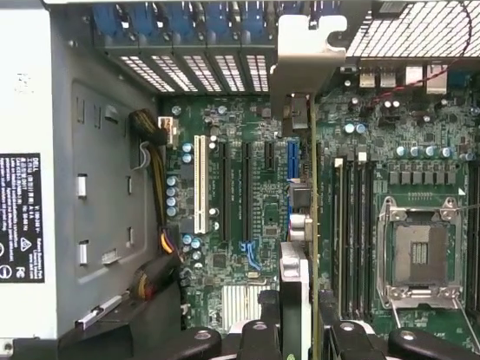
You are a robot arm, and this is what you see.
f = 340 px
<question>If the CPU socket were perfectly sharp in this shot, would any blur on the gpu come from it being behind the focus or in front of the focus?
a) behind the focus b) in front of the focus</question>
<answer>b</answer>
<question>Which way should the CPU socket slide to get farther from the centre of the photo, right or left?
a) left b) right</question>
<answer>b</answer>
<question>If I put my fingers on the left side of the gpu, from the camera's view, are they between the gpu and the CPU socket?
a) yes b) no</question>
<answer>b</answer>
<question>In 'the gpu is ___ the camera than the CPU socket', which phrase, closer to or farther from, would make the sentence right?
a) closer to b) farther from</question>
<answer>a</answer>
